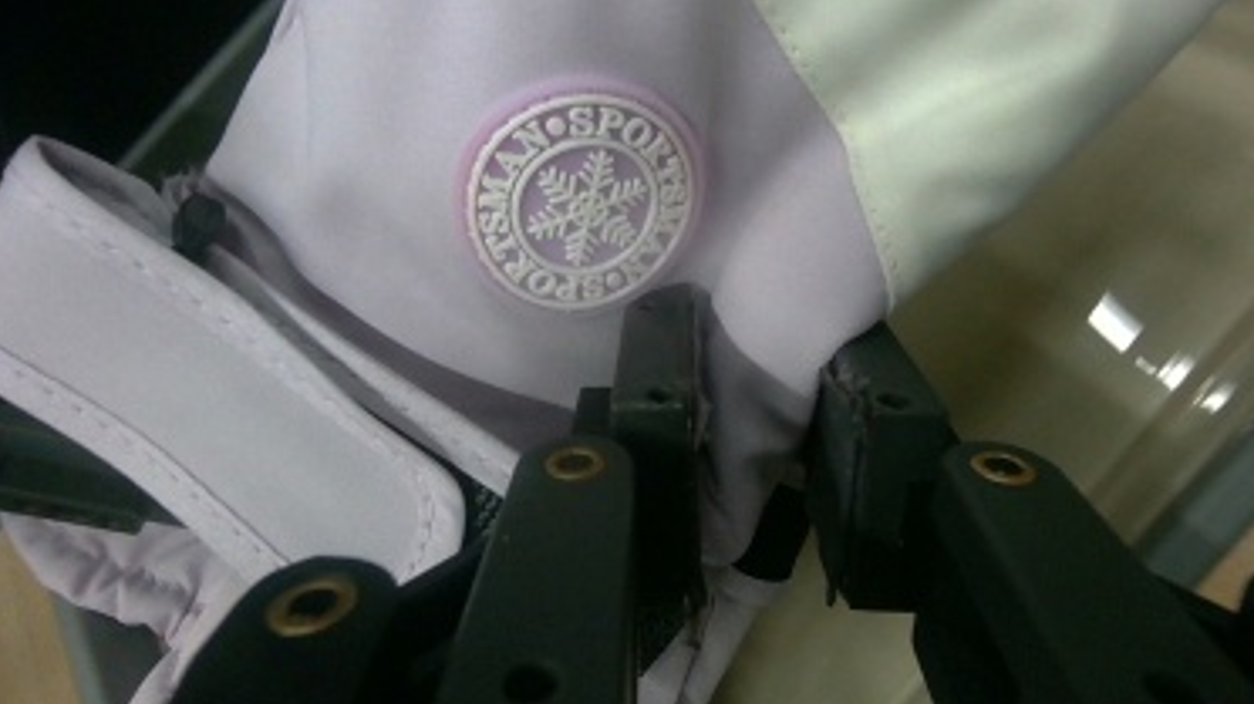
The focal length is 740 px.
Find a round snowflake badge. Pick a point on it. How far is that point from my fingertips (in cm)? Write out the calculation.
Where the fingertips would meet: at (730, 362), depth ≈ 11.2 cm
Round snowflake badge: at (581, 190), depth ≈ 8.4 cm
Forward = object depth − fingertip depth = 8.4 − 11.2 = -2.8 cm
Right of the fingertips ≈ -1.9 cm
Down from the fingertips ≈ -2.1 cm
Straight-line distance = √(forward² + right² + down²) = √((-2.8)² + (-1.9)² + (-2.1)²) = 4.0 cm
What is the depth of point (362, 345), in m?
0.087
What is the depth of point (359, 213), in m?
0.084
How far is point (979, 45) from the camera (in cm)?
8.0
